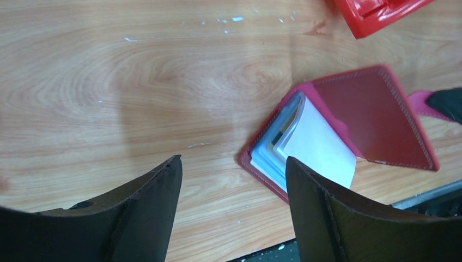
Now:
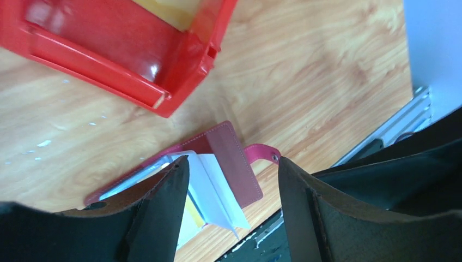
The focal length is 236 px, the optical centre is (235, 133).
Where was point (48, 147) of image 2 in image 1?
[238, 25]
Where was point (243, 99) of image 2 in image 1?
[407, 63]
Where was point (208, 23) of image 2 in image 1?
out of view
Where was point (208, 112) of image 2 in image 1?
[374, 61]
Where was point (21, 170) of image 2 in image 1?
[209, 36]
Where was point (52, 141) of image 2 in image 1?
[243, 20]
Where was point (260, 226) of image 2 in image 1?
hidden
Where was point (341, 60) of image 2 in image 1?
out of view
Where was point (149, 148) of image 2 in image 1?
[314, 71]
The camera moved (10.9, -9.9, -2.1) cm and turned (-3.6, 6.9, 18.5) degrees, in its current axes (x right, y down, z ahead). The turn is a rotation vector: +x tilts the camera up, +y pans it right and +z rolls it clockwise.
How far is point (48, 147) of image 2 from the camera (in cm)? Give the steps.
Match in image 1: (238, 25)
Lens distortion: small
Corrected for the turn = (238, 25) rotated by (3.6, -6.9, -18.5) degrees = (171, 15)
Parallax in y = 15 - 147 = -132 px
Pixels from centre = 15 - 133 = -118 px
Depth = (focal length · move down - pixels from centre · move ahead) / parallax = (236 · (-9.9) - (-118) · (-2.1)) / (-132) = (-2336.4 - 247.8) / (-132) = -2584.2 / (-132) = 19.6 cm
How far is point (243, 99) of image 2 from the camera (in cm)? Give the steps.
Match in image 1: (407, 63)
Lens distortion: small
Corrected for the turn = (407, 63) rotated by (3.6, -6.9, -18.5) degrees = (340, 7)
Parallax in x = 340 - 243 = 97 px
Pixels from centre = 340 - 235 = 105 px
Depth = (focal length · move right - pixels from centre · move ahead) / parallax = (236 · 10.9 - 105 · (-2.1)) / 97 = (2572.4 - (-220.5)) / 97 = 2792.9 / 97 = 28.8 cm
